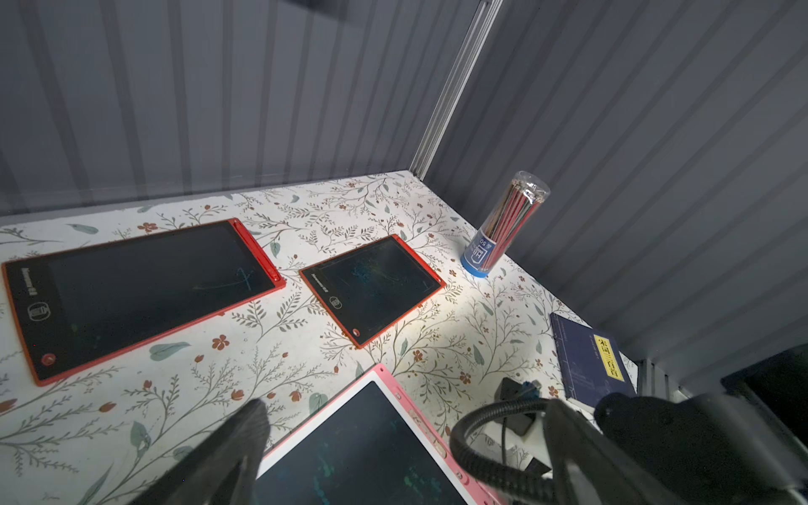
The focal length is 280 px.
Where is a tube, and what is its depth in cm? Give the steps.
Location: (507, 223)
Opposite edges: (467, 269), (537, 177)
Apparent size = sqrt((537 - 467)^2 + (269 - 177)^2) = 116 px
Actual size ≈ 20.9 cm
Depth = focal length * actual size / apparent size = 280 * 20.9 / 116 = 50.4 cm
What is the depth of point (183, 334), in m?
0.304
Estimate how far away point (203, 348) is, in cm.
30.1
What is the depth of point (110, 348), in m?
0.267
